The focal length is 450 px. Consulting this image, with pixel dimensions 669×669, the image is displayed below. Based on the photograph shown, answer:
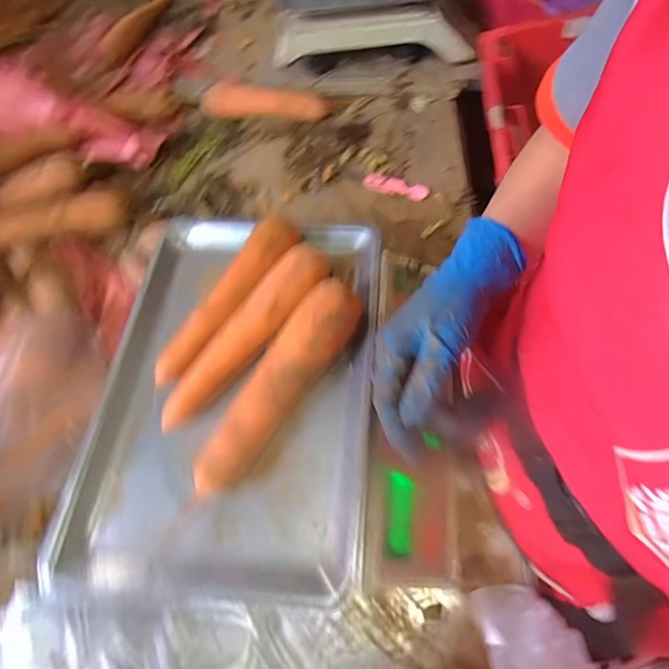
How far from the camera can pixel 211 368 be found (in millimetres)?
436

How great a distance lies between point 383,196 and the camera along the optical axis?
2.009 ft

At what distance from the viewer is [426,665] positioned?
43.1 cm

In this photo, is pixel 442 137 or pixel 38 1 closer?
pixel 442 137

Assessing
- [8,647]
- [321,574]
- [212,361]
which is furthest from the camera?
[8,647]

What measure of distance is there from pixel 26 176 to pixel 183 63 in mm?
322

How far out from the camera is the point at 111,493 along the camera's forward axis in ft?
1.441

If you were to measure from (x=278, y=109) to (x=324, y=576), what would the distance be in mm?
618

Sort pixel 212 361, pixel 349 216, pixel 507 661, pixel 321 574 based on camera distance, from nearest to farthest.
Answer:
pixel 507 661
pixel 321 574
pixel 212 361
pixel 349 216

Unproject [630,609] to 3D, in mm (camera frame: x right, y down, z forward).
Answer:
(206, 187, 322)

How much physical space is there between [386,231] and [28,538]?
503 millimetres

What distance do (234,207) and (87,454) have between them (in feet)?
1.156

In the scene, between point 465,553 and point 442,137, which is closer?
point 465,553

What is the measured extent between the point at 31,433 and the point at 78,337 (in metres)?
0.129

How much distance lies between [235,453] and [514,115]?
61.8cm

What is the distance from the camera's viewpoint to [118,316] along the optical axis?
1.934 ft

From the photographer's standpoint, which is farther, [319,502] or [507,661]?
[319,502]

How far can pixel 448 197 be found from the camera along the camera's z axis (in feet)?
1.970

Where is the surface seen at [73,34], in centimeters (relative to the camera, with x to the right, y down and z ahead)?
(-45.6, -53.2, 78.5)

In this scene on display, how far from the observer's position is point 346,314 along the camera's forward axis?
0.415 m

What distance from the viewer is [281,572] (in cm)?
39.4

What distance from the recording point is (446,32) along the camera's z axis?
2.058 feet

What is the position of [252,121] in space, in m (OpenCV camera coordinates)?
(-0.127, -0.336, 0.688)
